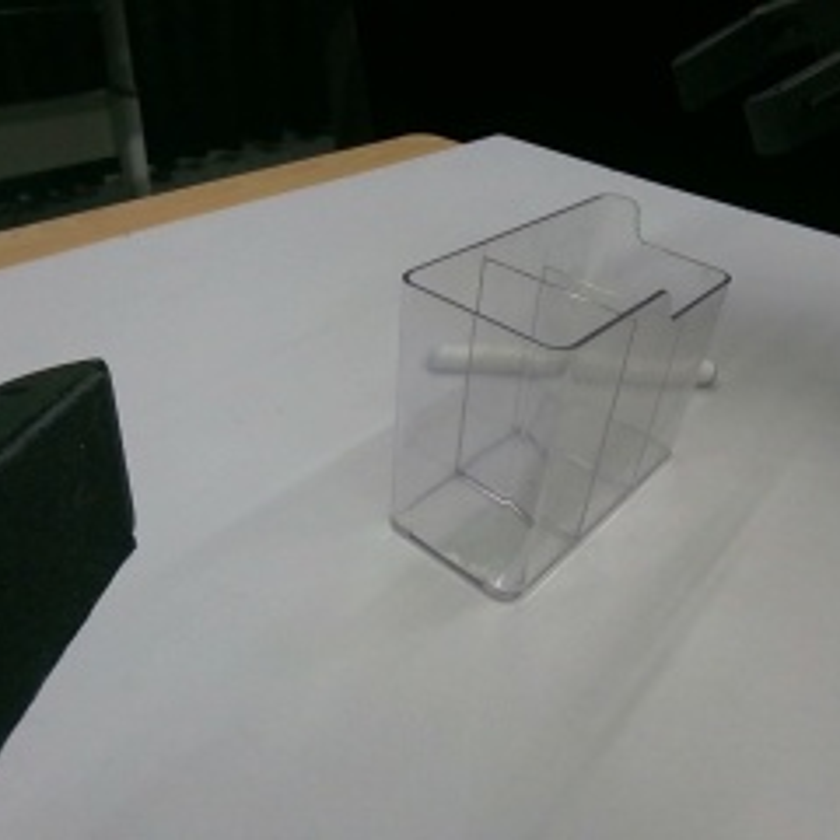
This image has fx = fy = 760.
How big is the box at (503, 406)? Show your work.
Physical size ≈ 15.7 cm
Opposite edges: (405, 533), (639, 232)
Size in pixels = √((639 − 405)² + (533 − 232)²) = 381 px
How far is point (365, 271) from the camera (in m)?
0.480
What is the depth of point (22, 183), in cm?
210.5
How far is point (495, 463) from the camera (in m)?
0.241
